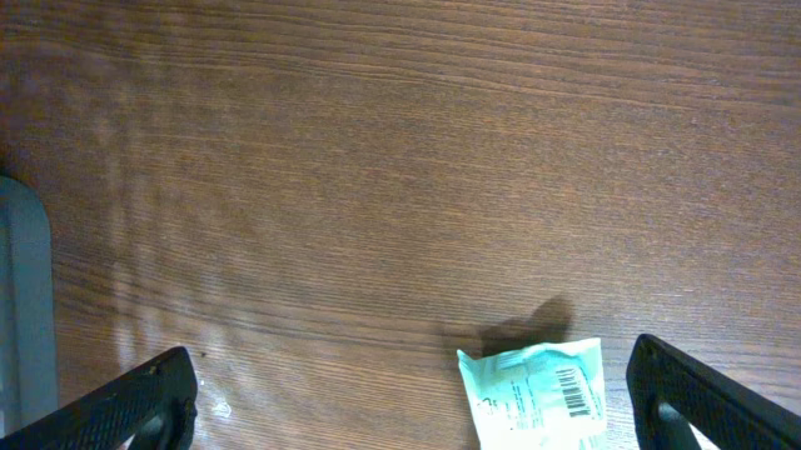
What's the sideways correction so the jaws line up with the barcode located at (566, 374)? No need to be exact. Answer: 4 inches to the right
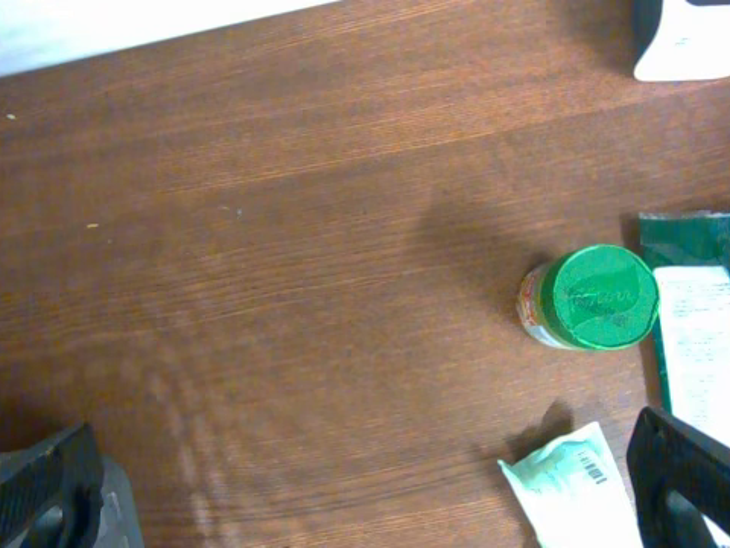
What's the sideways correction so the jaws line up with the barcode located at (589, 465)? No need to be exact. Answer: 7 inches to the right
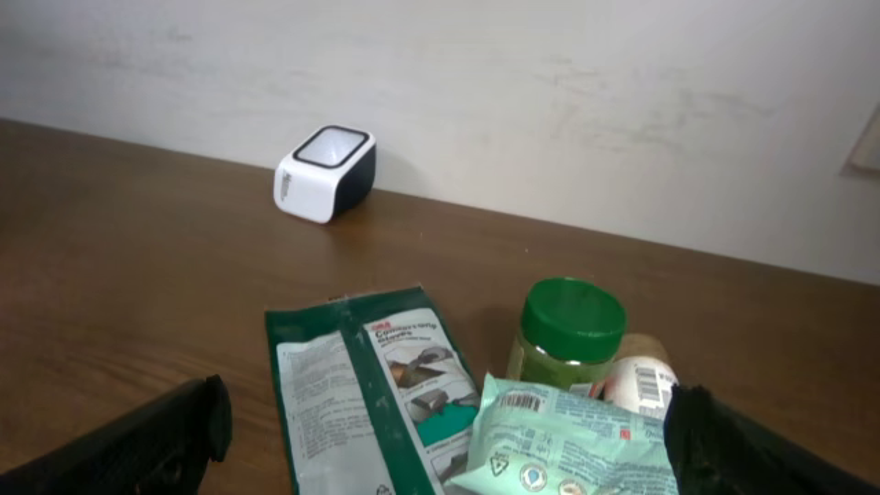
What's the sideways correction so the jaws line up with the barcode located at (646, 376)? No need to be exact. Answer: 5 inches to the right
